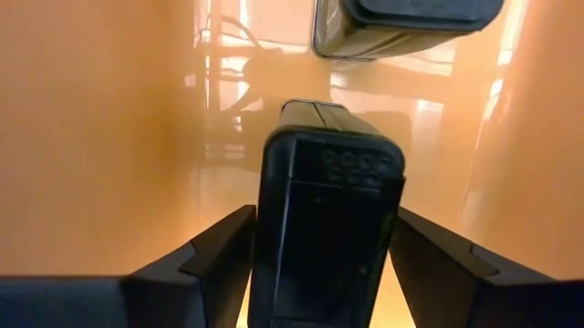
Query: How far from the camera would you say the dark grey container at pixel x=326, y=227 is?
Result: 8.0 centimetres
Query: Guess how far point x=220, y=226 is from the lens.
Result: 8.3 centimetres
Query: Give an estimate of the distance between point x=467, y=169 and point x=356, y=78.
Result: 7.3 centimetres
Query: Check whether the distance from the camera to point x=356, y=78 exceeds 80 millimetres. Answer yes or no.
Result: Yes
